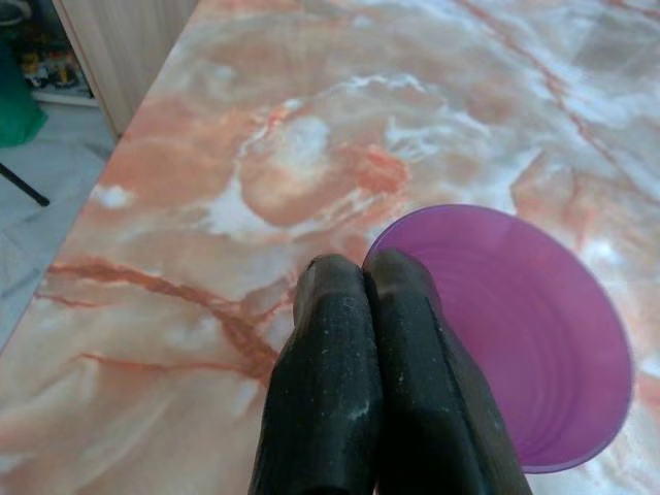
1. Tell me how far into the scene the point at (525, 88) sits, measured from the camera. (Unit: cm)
33.8
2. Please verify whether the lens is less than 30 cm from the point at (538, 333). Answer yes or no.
Yes.
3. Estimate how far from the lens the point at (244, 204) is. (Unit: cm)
23.7
